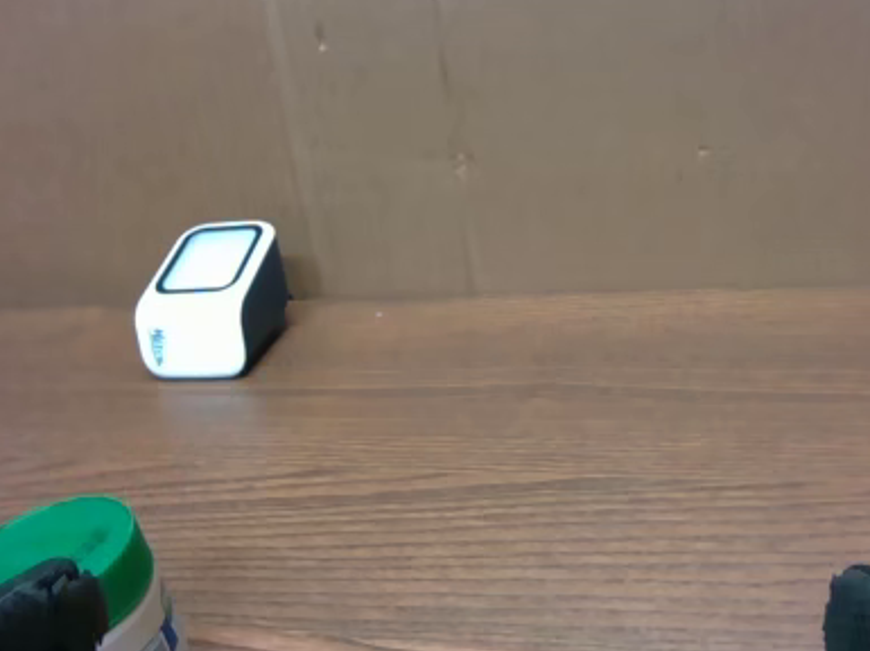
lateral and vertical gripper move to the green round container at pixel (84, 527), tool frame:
left 150 mm and down 112 mm
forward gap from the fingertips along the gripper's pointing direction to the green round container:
149 mm
